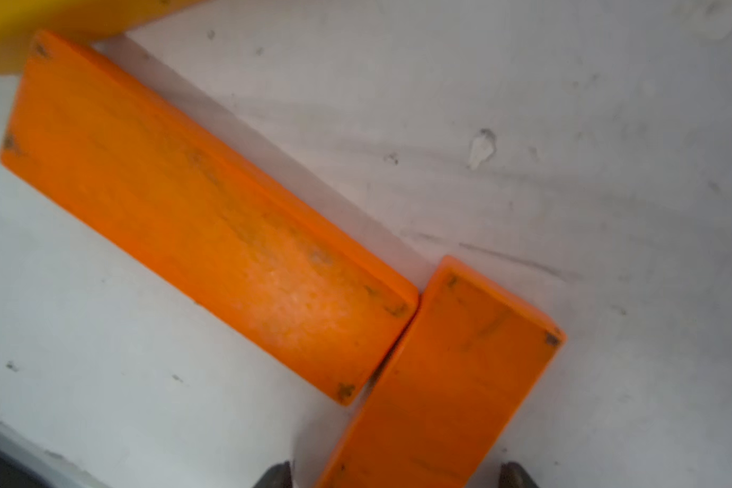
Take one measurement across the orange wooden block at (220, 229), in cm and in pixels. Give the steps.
Actual span ≈ 8.8 cm
Endpoints: (19, 87), (389, 349)
Span in pixels = √((389 − 19)² + (349 − 87)²) = 453 px
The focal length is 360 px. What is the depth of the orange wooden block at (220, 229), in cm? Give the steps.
Distance from the camera = focal length × actual span / span in pixels = 360 × 8.8 / 453 = 7.0 cm
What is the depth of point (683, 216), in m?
0.075
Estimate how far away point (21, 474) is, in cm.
10.7
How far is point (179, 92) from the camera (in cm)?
7.9
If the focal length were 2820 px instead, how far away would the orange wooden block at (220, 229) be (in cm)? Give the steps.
Distance from the camera = focal length × actual span / span in pixels = 2820 × 8.8 / 453 = 54.8 cm
